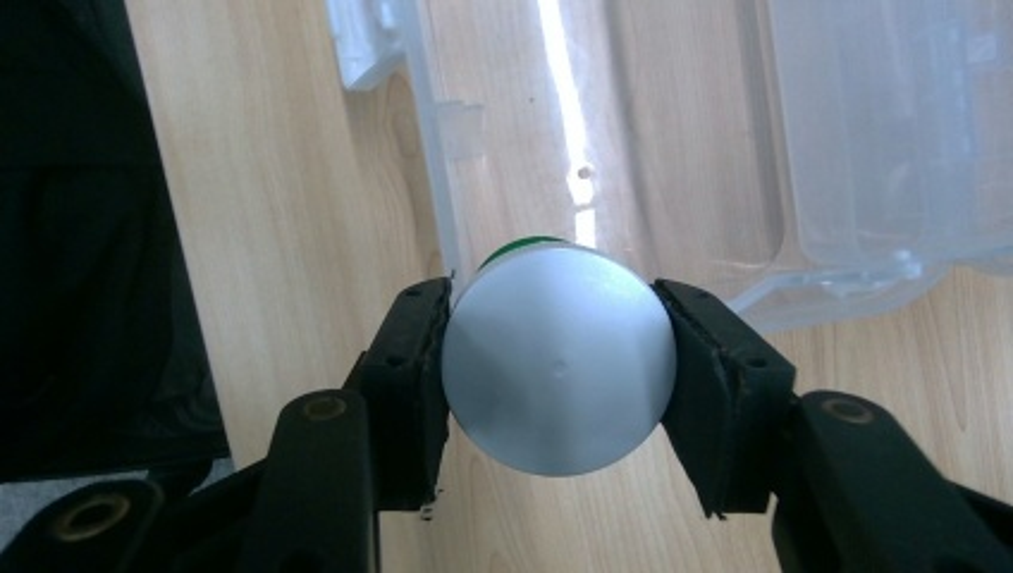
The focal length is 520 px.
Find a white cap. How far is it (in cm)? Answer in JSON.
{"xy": [560, 340], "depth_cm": 8.4}
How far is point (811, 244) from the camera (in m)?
0.290
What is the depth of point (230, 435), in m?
0.288
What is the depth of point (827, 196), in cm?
28.8
